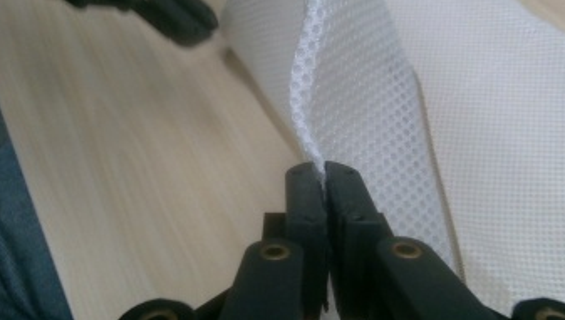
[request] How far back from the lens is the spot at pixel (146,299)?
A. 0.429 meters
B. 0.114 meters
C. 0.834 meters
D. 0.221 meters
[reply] D
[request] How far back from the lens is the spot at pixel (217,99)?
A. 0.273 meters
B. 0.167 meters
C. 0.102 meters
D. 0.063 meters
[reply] A
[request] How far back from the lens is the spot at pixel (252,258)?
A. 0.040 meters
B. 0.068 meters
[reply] B
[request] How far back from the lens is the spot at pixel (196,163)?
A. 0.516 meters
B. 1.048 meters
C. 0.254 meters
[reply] C
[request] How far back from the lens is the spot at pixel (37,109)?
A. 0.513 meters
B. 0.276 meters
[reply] B
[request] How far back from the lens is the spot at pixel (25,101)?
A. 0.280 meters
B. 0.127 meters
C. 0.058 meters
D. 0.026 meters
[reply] A
